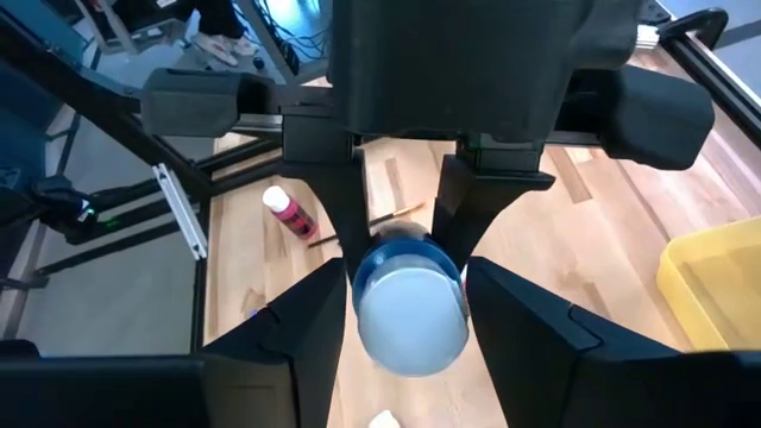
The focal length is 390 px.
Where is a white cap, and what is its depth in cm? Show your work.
Position in the image: (410, 315)
Edges: (358, 321), (465, 321)
Span in the image = 465 - 358 = 107 px
Physical span ≈ 2.6 cm
Depth = focal length * physical span / span in the image = 390 * 2.6 / 107 = 9.5 cm
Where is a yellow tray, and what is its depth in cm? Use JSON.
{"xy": [709, 271], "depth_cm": 39.3}
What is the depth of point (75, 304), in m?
1.750
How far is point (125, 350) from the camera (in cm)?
154.8
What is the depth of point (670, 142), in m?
0.123
